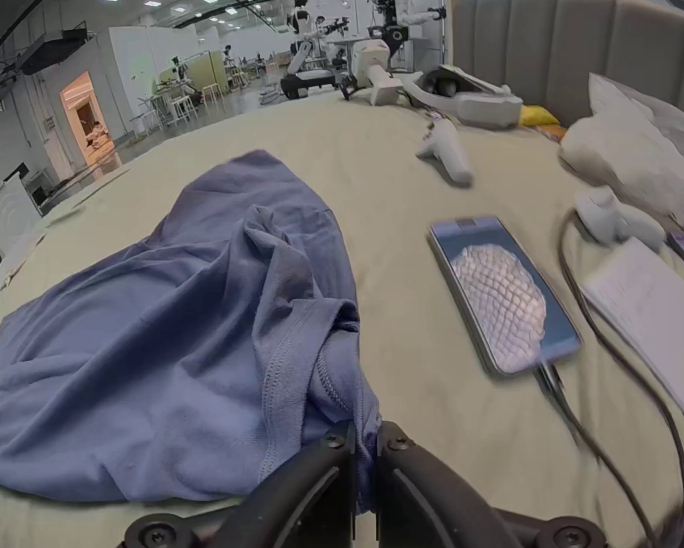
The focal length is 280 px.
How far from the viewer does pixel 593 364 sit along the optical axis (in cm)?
12.9

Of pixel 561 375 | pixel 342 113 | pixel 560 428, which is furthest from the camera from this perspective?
pixel 342 113

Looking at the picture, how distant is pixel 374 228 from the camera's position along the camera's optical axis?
253 mm

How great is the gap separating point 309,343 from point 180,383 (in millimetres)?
89

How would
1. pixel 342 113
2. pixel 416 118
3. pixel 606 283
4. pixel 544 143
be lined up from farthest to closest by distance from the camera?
pixel 342 113 > pixel 416 118 > pixel 544 143 > pixel 606 283

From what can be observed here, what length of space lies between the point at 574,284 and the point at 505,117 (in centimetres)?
40.1

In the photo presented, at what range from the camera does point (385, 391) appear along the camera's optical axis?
0.148 metres

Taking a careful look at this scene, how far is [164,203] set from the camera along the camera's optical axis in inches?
15.05

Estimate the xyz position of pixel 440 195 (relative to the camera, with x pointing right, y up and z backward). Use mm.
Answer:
(103, 84, -283)

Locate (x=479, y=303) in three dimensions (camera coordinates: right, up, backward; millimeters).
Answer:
(92, -18, -175)

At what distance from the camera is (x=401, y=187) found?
302mm

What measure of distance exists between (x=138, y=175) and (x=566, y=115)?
97.5 centimetres

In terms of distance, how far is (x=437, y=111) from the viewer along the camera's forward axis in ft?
1.587

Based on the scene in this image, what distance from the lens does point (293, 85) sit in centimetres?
318.7

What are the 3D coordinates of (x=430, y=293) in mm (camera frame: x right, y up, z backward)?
(62, -13, -194)

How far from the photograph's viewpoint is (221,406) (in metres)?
0.133

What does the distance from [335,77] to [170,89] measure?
4.144 metres

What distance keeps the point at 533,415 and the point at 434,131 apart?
34.9 centimetres

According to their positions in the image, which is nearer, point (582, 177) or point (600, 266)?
point (600, 266)

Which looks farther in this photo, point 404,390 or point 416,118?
point 416,118

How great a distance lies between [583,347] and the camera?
0.457 feet

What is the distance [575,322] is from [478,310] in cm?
7.8

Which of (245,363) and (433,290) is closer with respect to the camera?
(245,363)
